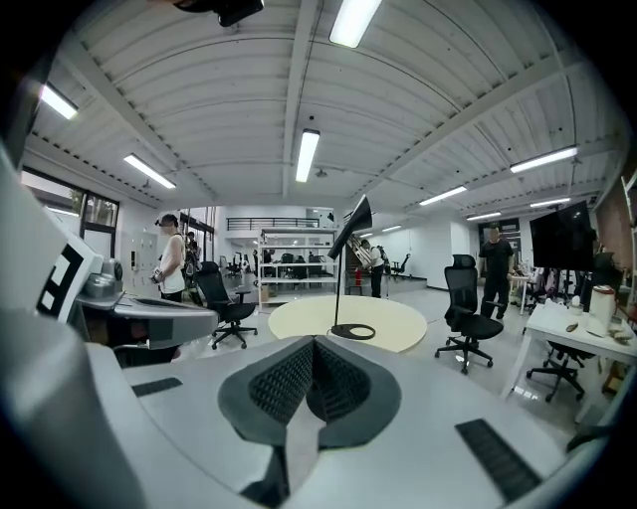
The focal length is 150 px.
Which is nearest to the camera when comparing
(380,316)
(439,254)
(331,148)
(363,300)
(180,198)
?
(380,316)

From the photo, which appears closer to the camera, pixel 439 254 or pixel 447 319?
pixel 447 319

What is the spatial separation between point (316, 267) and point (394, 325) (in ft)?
12.401

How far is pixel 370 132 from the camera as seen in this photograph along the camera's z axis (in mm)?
1740

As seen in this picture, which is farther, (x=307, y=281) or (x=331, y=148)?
(x=307, y=281)

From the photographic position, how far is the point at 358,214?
63.0cm

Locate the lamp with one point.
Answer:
(349,226)

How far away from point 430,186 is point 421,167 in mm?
1020

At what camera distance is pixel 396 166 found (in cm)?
233.0

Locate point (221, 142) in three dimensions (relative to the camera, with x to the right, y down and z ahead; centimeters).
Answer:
(-143.6, -179.0, 173.4)

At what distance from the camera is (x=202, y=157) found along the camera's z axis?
1.955 m

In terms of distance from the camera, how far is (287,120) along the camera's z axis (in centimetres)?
136.3

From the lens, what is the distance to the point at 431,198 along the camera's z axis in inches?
112.46

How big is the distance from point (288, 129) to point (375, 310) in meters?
2.192

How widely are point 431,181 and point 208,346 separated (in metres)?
5.369

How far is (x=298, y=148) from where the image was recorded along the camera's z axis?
214.3cm

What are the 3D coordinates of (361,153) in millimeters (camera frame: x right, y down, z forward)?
(815, -1856, 2254)

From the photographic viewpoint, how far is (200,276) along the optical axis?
5.698 ft
